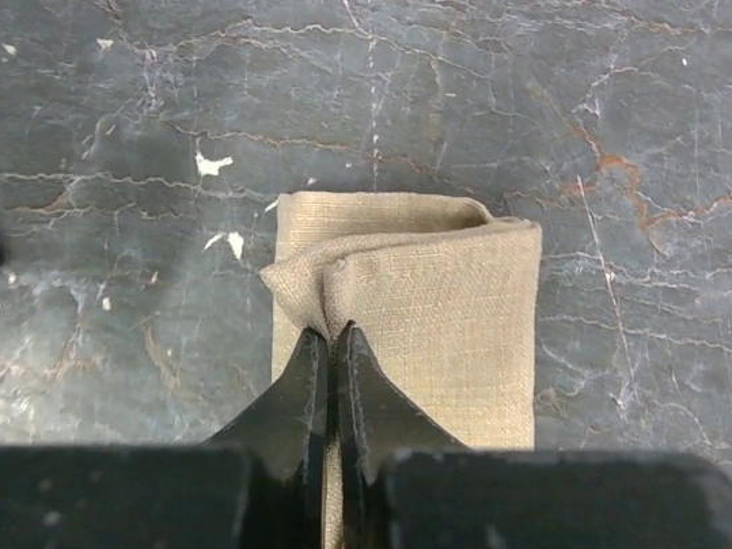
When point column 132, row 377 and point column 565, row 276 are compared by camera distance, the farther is point column 565, row 276.
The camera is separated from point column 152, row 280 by 0.175 metres.
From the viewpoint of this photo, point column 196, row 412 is 0.179 metres away.
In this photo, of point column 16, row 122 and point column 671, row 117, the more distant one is point column 671, row 117.
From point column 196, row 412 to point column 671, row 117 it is 0.189 metres.
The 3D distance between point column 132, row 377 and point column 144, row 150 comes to 0.068 metres.
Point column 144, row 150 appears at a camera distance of 0.172 metres.
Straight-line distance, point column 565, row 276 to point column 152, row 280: 0.135 metres.
